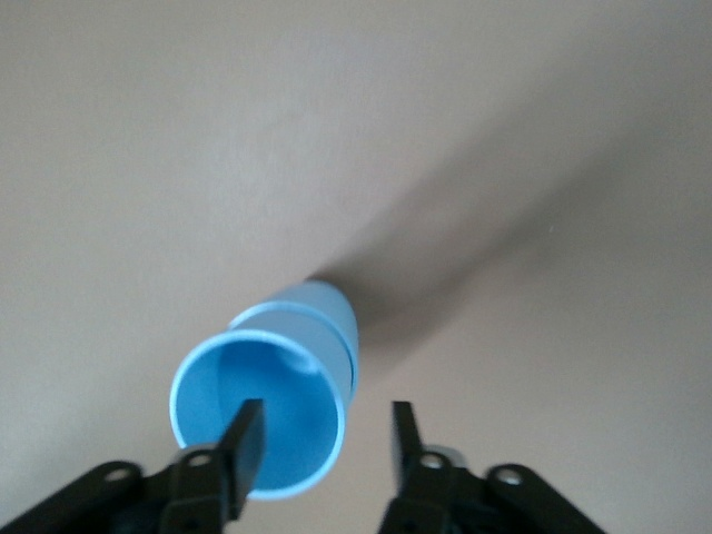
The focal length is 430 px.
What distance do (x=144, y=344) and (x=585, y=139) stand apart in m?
0.37

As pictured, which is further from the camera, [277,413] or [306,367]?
[306,367]

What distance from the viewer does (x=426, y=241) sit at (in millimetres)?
316

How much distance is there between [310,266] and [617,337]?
23.7 centimetres

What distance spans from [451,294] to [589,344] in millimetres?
112

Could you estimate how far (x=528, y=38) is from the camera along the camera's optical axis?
0.28 metres

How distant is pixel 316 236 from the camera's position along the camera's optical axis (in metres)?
0.32

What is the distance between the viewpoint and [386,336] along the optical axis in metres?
0.34

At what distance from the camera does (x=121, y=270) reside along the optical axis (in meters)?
0.34

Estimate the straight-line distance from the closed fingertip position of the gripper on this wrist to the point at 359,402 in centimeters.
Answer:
19.6

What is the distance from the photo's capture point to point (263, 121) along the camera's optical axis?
1.002ft

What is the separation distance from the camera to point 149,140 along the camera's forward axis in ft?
1.04

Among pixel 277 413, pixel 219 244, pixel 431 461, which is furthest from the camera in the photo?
pixel 219 244

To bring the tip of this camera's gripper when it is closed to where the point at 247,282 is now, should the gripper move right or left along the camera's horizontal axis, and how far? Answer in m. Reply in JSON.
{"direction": "left", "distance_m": 0.076}

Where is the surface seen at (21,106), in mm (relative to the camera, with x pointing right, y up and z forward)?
(-252, 121, 318)

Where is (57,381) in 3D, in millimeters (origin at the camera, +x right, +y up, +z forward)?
(-265, -99, 374)

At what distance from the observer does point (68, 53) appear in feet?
1.00

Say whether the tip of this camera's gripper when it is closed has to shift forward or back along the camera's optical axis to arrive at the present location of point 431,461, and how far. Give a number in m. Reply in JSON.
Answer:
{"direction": "back", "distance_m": 0.049}

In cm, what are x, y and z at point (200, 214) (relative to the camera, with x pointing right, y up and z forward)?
(-12.0, 4.1, 32.6)

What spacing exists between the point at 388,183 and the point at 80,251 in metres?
0.25

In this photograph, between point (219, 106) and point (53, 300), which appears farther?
point (53, 300)

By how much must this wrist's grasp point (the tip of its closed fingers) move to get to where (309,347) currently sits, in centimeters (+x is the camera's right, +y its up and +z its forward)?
(-1.1, 2.5, 2.7)

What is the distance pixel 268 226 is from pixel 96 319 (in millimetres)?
172

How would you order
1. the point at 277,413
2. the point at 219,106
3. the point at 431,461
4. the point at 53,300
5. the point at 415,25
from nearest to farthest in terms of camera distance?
the point at 431,461, the point at 277,413, the point at 415,25, the point at 219,106, the point at 53,300

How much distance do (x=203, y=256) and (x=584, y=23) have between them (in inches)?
12.21

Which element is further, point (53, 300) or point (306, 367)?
point (53, 300)

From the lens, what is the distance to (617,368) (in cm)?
32.7
